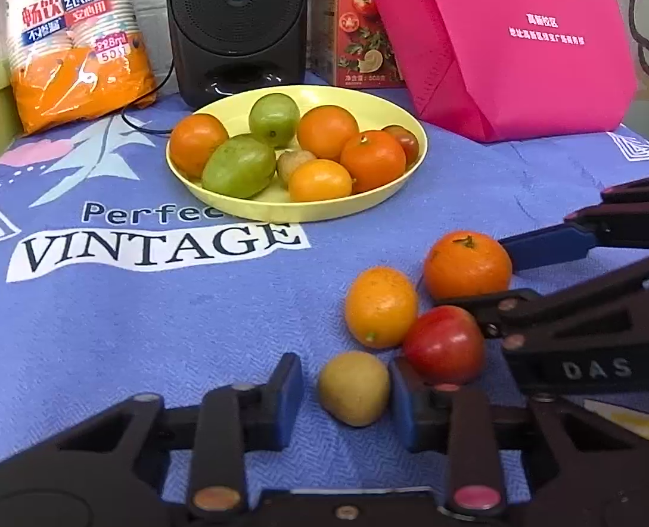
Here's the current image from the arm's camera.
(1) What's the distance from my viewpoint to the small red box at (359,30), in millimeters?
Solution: 389 mm
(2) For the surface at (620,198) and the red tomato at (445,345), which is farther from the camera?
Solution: The surface at (620,198)
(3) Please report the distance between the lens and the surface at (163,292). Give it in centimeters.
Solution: 20.2 cm
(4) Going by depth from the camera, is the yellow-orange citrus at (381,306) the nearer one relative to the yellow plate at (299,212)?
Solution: Yes
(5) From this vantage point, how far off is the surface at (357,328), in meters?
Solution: 0.171 m
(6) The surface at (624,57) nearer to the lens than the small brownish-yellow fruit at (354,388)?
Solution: No
